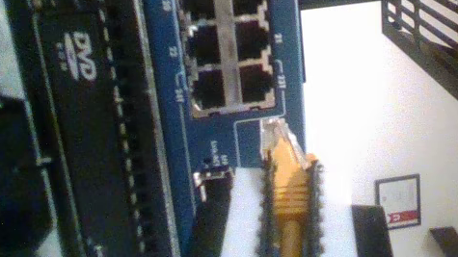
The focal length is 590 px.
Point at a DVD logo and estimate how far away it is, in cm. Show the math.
Pixel: (81, 65)
Edges: (74, 32), (84, 78)
Apparent span = √((84 − 74)² + (78 − 32)²) = 47 px
True span ≈ 1.3 cm
Depth = focal length × true span / apparent span = 590 × 1.3 / 47 = 16.3 cm
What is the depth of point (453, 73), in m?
0.442
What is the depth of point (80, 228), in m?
0.171
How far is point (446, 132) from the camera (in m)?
2.952
